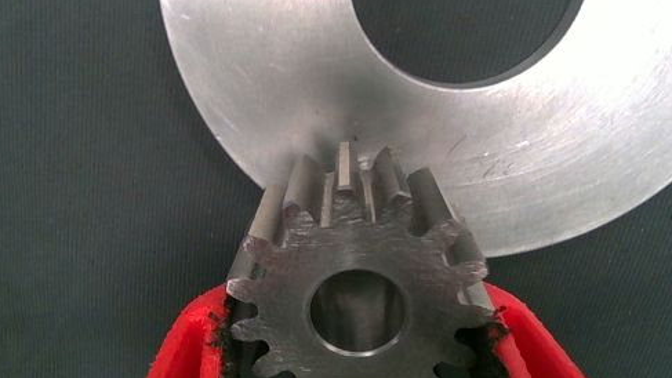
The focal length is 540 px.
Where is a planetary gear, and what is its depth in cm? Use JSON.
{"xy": [371, 290], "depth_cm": 9.0}
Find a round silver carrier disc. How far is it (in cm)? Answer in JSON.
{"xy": [545, 149], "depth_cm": 12.4}
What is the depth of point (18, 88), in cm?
13.9
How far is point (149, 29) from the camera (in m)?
0.13
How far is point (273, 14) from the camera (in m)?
0.12
